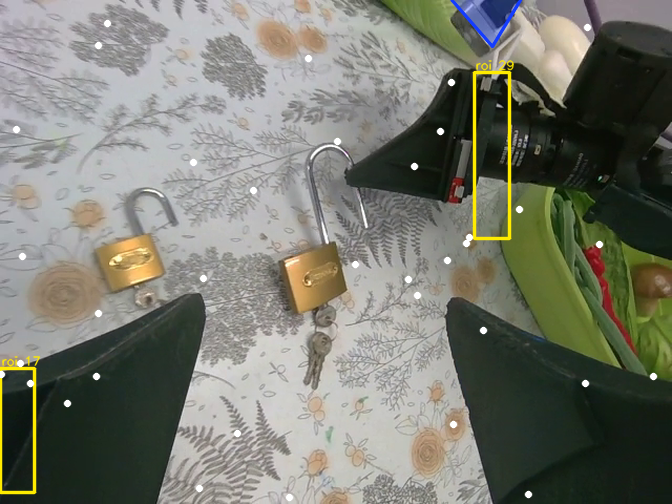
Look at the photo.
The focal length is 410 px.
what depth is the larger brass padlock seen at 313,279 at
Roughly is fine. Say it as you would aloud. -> thirteen inches
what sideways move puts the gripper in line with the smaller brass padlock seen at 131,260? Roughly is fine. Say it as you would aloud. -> left: five inches
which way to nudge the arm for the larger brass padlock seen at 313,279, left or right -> left
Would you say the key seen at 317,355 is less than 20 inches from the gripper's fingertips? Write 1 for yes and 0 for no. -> 1
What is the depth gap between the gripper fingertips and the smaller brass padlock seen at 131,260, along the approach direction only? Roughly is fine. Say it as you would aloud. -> four inches
